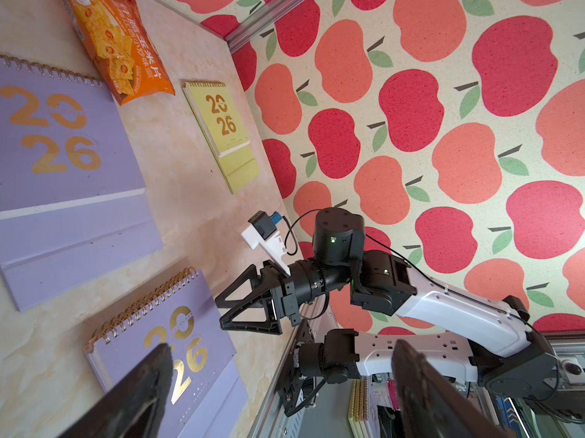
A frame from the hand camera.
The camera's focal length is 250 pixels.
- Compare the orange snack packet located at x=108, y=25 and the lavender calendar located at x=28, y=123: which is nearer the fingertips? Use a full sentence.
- The fingertips lie closer to one of the orange snack packet and the lavender calendar located at x=28, y=123: the lavender calendar.
